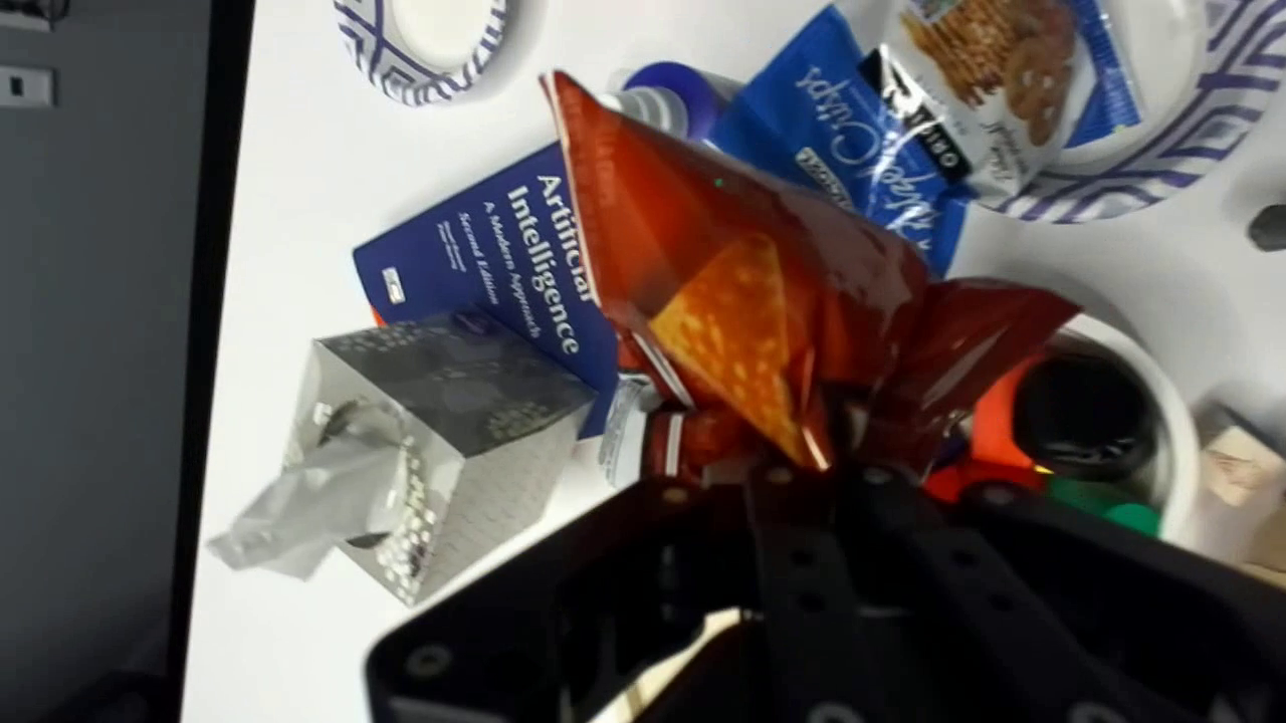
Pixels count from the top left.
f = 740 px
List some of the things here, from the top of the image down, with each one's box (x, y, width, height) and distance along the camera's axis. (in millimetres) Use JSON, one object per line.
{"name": "patterned paper plate", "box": [995, 0, 291, 224], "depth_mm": 319}
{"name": "patterned paper plate", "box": [334, 0, 174, 106], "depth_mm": 523}
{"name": "purple bottle", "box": [619, 61, 122, 81], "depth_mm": 306}
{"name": "blue book", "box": [354, 144, 264, 294], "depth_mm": 482}
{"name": "tissue box", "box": [285, 311, 309, 294], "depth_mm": 394}
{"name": "white bowl", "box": [1059, 314, 142, 228], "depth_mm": 326}
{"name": "black round object", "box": [1013, 354, 143, 128], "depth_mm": 322}

